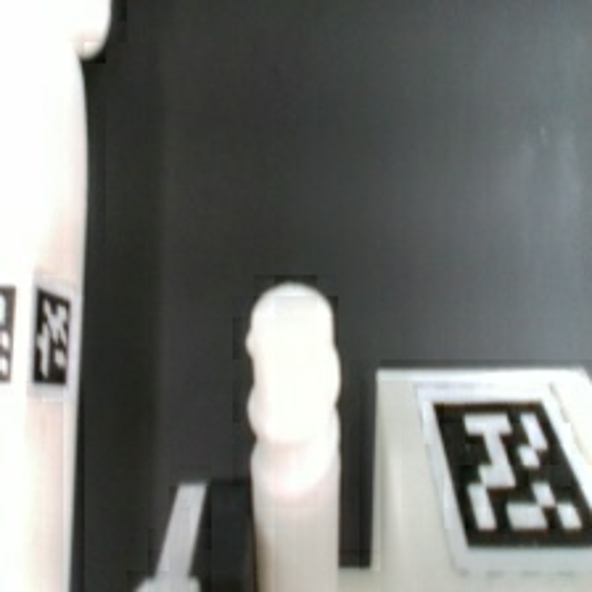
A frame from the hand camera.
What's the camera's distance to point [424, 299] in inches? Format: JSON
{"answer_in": 6.4}
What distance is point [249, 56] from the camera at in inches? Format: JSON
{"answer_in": 7.1}
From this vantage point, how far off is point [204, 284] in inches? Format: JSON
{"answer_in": 6.9}
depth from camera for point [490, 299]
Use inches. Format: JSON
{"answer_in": 6.3}
